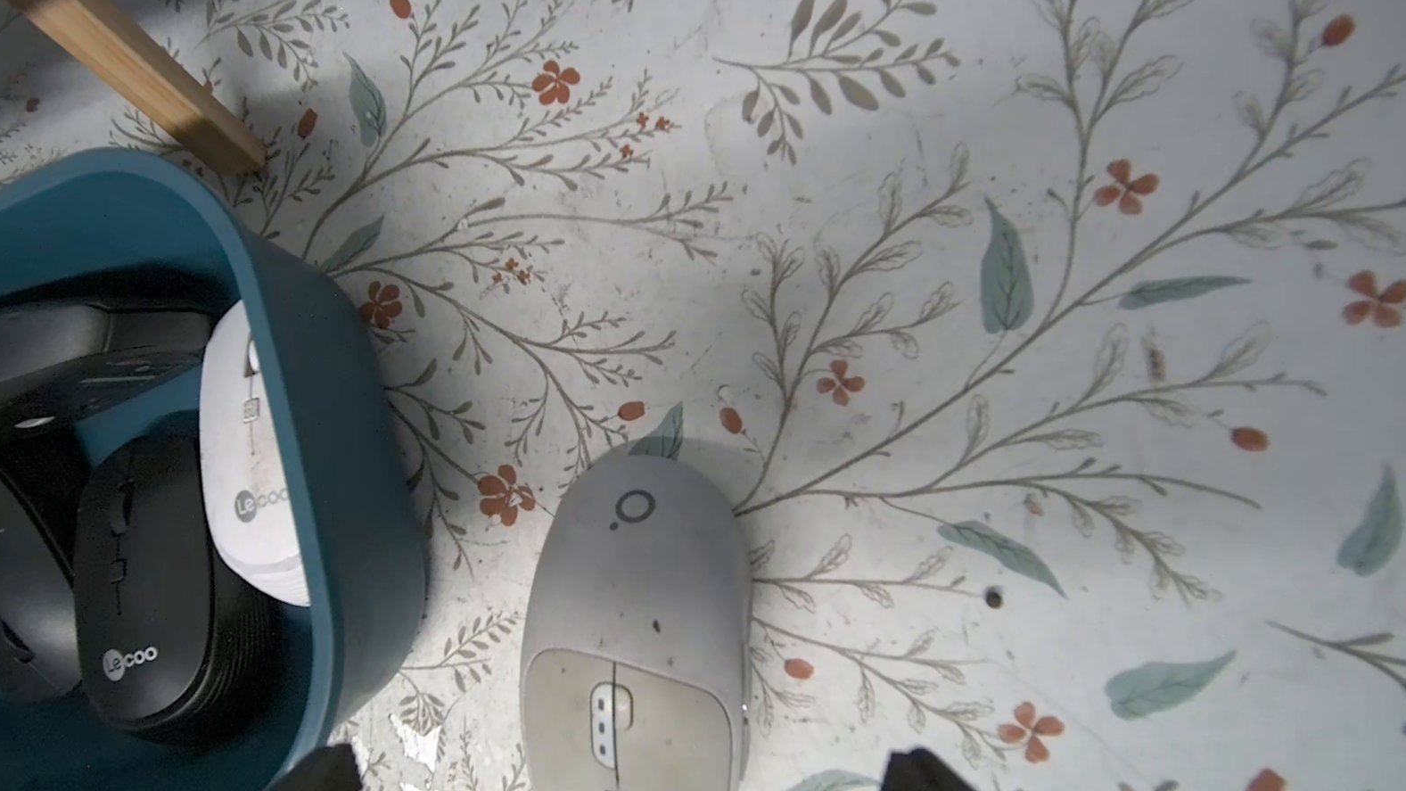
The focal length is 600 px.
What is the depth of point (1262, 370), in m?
0.16
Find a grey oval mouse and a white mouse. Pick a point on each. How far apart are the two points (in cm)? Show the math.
Grey oval mouse: at (640, 654), depth ≈ 14.9 cm
White mouse: at (250, 469), depth ≈ 17.8 cm
Difference across the image ≈ 12.3 cm
Depth difference = 17.8 - 14.9 = 2.9 cm
Distance = √(difference across the image² + depth difference²) = √(12.3² + 2.9²) = 12.6 cm
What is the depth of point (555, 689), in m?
0.16
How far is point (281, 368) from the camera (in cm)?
14.2
